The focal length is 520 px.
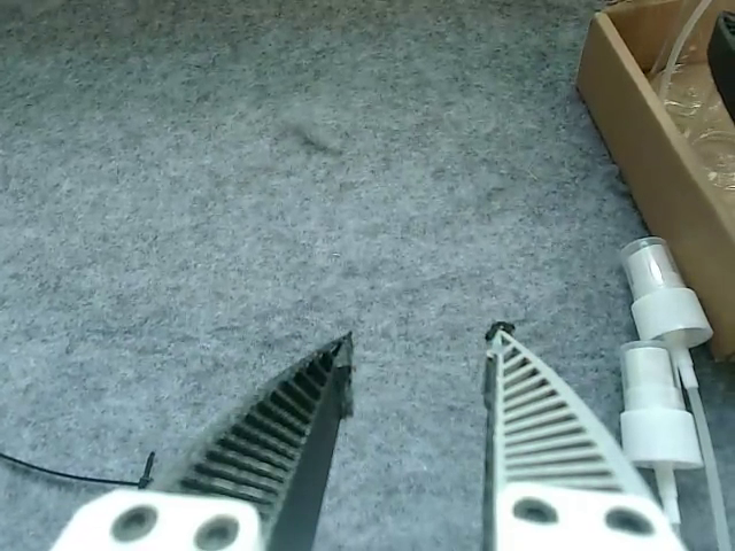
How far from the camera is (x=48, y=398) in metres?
0.211

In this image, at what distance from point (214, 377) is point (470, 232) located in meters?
0.124

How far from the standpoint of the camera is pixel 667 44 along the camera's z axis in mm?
244

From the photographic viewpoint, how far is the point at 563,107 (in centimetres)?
25.6

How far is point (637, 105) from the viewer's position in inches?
8.17

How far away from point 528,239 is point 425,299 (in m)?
0.053

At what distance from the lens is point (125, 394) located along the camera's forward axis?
0.209m

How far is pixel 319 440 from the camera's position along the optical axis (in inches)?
4.11

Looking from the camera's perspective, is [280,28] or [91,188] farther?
[280,28]

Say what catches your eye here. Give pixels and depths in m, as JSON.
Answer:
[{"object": "grey carpet", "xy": [231, 172], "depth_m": 0.257}]

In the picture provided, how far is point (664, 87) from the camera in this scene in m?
0.250

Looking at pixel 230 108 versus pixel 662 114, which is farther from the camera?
pixel 230 108

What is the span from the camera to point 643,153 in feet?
0.691

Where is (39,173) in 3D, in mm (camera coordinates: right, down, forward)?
(-169, -52, 268)

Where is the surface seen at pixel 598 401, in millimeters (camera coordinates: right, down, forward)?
(85, 46, 191)

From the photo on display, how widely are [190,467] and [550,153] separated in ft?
0.706

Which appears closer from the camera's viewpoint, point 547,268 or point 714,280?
point 714,280
